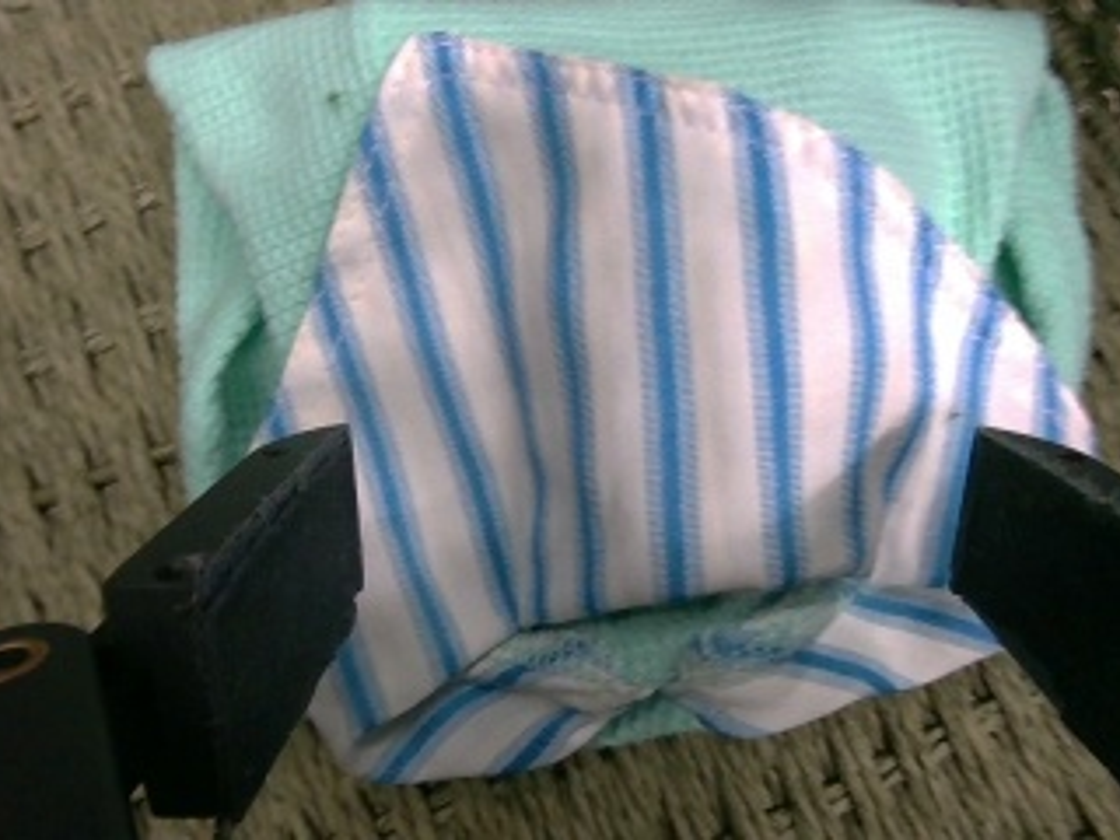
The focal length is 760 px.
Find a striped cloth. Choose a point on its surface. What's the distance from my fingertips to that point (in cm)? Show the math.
Where the fingertips would meet: pixel (656, 470), depth ≈ 11.4 cm
Striped cloth: pixel (659, 351), depth ≈ 9.1 cm
Ahead = object depth - fingertip depth = 9.1 - 11.4 = -2.3 cm
Right of the fingertips ≈ -0.1 cm
Down from the fingertips ≈ -1.6 cm
Total distance = sqrt(ahead^2 + right^2 + down^2) = sqrt((-2.3)^2 + (-0.1)^2 + (-1.6)^2) = 2.8 cm
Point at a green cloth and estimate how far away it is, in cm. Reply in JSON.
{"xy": [918, 78], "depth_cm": 10.3}
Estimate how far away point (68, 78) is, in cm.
15.2
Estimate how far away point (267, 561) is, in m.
0.07
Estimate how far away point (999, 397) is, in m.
0.10
